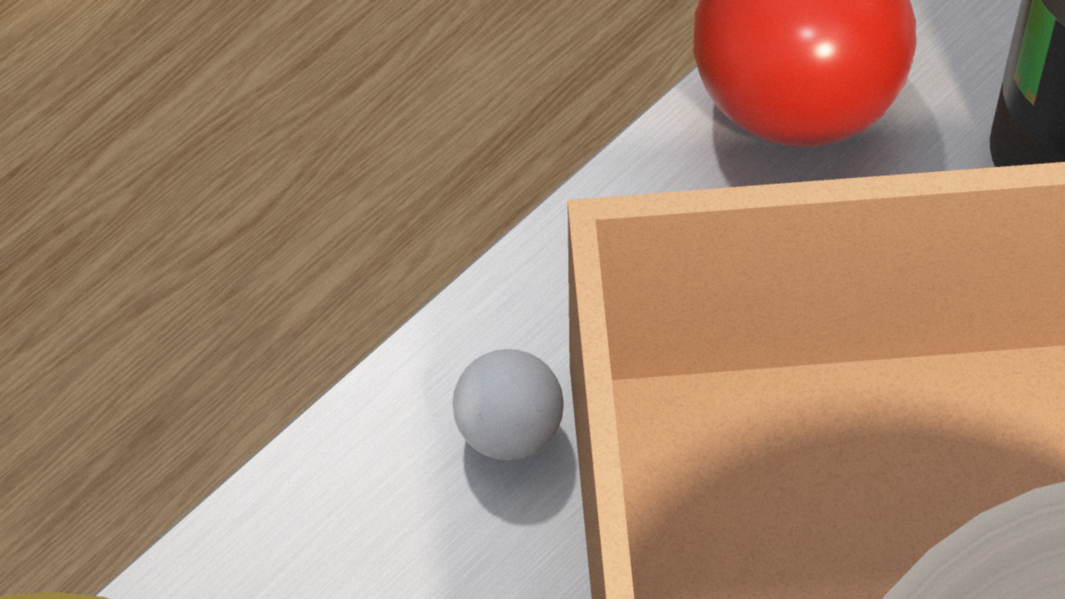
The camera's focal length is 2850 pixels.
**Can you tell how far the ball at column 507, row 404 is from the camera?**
approx. 99.8 centimeters

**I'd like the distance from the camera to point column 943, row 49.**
approx. 111.2 centimeters

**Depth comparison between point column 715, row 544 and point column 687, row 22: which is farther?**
point column 687, row 22

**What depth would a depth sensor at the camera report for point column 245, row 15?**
approx. 222.1 centimeters

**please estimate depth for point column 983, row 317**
approx. 102.1 centimeters

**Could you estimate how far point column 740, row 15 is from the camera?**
approx. 103.9 centimeters

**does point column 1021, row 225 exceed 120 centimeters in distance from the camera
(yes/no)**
no

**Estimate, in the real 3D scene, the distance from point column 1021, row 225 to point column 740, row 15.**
approx. 14.1 centimeters

